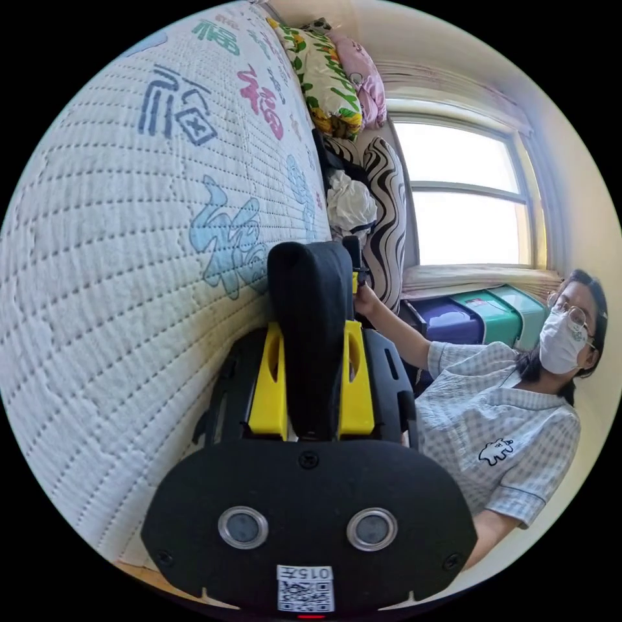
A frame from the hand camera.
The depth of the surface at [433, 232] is 124 cm.
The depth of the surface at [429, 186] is 112 cm.
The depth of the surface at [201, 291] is 8 cm.
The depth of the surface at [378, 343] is 10 cm.
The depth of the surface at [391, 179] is 69 cm.
